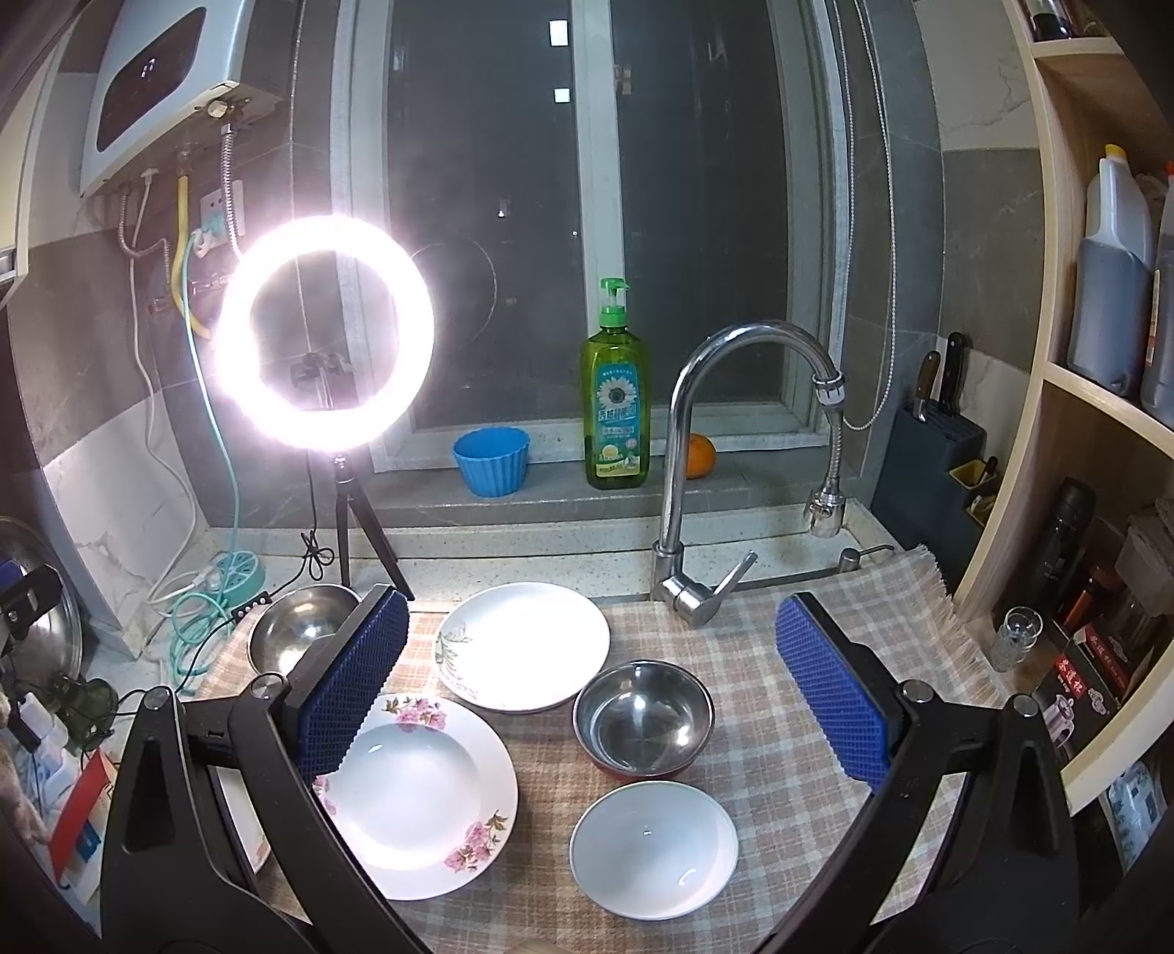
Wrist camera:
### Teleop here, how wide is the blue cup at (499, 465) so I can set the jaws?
Roughly 9.8 centimetres.

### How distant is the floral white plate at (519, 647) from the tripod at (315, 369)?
Roughly 39.0 centimetres.

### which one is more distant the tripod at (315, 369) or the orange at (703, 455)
The orange.

